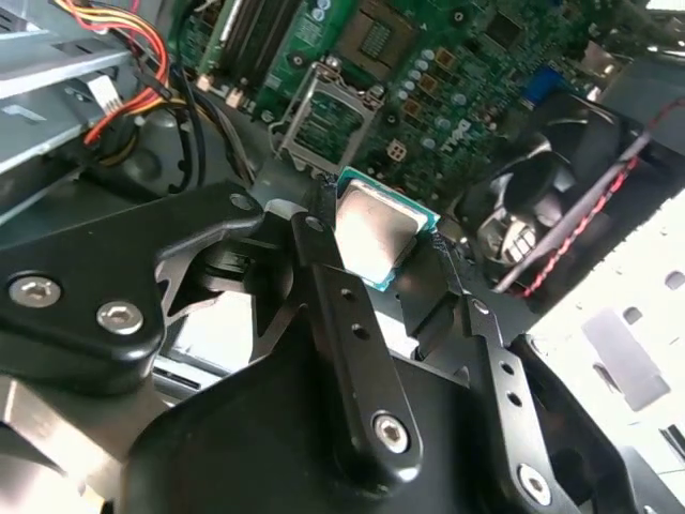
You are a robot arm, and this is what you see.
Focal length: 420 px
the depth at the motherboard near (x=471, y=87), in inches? ~11.3 inches
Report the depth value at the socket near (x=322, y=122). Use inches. ~12.0 inches
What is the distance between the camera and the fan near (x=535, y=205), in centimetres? ~20.9 centimetres
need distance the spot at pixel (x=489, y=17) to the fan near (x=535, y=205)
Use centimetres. ~13.8 centimetres
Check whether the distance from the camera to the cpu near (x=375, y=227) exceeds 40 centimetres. No
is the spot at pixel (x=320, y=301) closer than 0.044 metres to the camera No
